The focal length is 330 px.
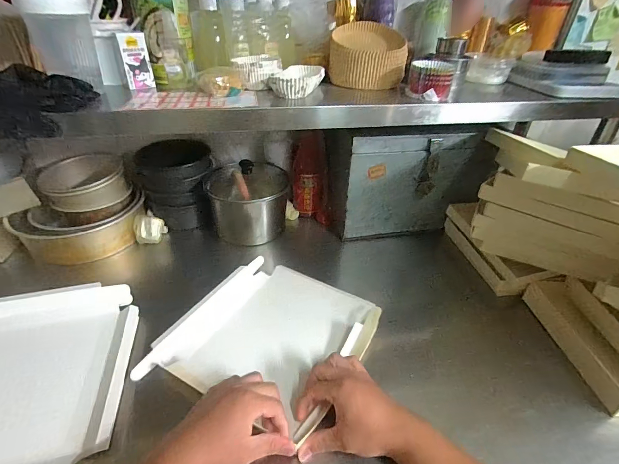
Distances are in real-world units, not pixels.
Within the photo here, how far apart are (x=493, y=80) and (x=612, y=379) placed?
0.587m

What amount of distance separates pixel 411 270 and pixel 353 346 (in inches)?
12.81

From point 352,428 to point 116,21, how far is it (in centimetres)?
74.1

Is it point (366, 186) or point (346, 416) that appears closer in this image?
point (346, 416)

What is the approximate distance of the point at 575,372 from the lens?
1.683 feet

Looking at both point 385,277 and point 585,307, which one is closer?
point 585,307

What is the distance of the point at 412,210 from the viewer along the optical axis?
2.481ft

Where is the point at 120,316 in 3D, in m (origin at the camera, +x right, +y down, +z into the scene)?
(-0.316, 0.142, 0.553)

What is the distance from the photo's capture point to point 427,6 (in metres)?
0.710

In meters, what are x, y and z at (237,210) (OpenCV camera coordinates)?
(-0.159, -0.047, 0.734)

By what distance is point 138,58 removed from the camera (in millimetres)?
583

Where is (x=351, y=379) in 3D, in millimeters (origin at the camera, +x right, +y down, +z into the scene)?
(54, 188, 422)

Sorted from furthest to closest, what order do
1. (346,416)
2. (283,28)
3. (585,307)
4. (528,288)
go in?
(283,28), (528,288), (585,307), (346,416)

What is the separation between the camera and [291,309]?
0.602 m

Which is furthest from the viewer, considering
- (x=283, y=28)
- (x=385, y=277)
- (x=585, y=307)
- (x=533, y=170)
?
(x=385, y=277)

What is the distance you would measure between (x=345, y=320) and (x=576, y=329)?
14.04 inches

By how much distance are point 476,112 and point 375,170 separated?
0.288m

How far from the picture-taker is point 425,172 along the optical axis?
69.9 centimetres

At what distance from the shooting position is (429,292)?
75.0 centimetres

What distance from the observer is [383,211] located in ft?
2.449

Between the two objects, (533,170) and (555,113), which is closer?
(533,170)

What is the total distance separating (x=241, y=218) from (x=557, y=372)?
0.637m

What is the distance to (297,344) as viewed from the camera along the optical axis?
0.544 meters
